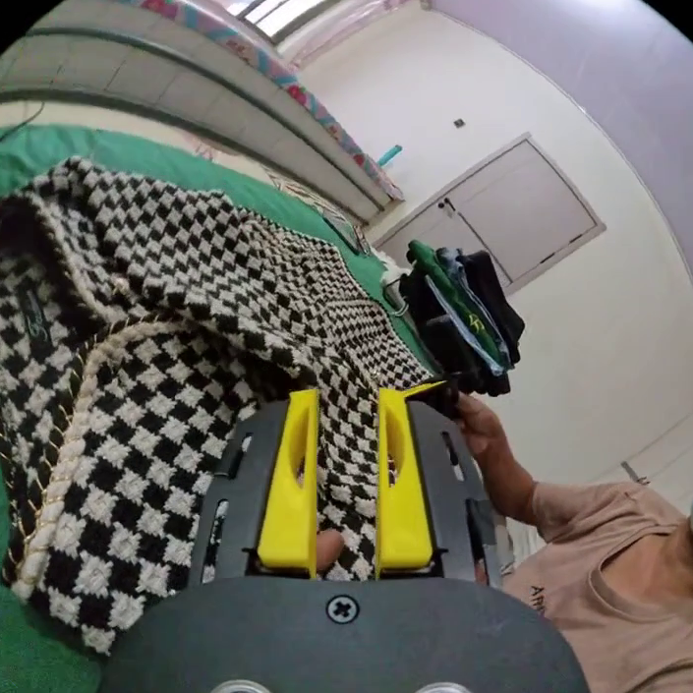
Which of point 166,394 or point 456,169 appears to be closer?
point 166,394

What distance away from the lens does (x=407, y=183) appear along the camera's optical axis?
2478mm

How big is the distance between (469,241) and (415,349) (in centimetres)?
209.3

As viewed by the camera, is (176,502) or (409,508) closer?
(409,508)

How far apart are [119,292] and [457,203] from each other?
110.07 inches

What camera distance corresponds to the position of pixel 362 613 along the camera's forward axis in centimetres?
3.7

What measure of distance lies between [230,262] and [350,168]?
188.9 cm

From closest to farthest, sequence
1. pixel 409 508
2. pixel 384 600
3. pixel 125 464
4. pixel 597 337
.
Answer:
pixel 384 600
pixel 409 508
pixel 125 464
pixel 597 337

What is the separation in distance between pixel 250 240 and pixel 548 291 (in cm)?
260.9

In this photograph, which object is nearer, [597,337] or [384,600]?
[384,600]

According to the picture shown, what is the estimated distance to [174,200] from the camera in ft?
0.883

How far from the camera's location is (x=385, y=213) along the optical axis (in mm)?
2610

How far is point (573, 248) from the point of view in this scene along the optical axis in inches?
77.82

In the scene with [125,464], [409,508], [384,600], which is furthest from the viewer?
[125,464]

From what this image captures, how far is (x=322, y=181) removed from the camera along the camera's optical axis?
5.851 ft

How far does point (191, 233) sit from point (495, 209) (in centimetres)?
272.2

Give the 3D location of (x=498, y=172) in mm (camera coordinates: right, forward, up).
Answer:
(1383, 2138, 1698)

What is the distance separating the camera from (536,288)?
7.010 feet

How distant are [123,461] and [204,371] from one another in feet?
0.363

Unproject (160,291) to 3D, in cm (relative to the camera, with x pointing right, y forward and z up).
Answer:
(-15.5, 20.4, 5.2)

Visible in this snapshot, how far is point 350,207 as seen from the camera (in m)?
2.283

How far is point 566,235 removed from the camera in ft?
6.517

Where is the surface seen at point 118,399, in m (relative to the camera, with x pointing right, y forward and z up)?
(-0.154, 0.148, -0.028)
